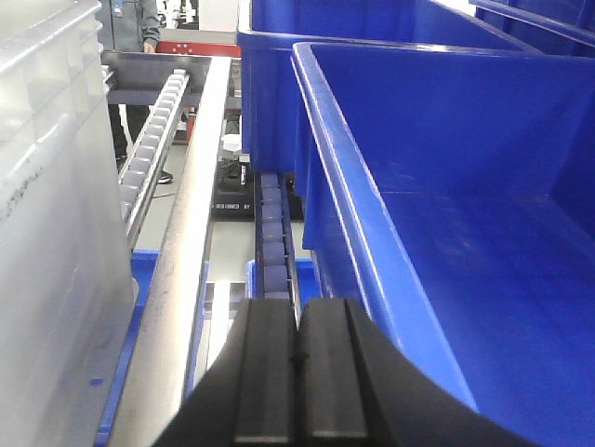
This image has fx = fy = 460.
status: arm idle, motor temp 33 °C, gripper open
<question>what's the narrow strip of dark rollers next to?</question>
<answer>It's next to the blue bins, just to their left.</answer>
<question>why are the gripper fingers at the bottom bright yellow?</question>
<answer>They're not yellow, they're black.</answer>
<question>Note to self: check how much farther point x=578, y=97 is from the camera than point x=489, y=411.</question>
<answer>0.195m</answer>
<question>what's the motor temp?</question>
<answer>33 °C</answer>
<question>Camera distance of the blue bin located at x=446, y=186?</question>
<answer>0.561m</answer>
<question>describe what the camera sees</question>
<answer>A black gripper points at a conveyor area with blue bins on the right, a pale grey container on the left, metal rails and rollers between them, and a person partly visible in the background.</answer>
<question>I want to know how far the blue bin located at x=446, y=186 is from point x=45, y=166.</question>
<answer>0.457m</answer>
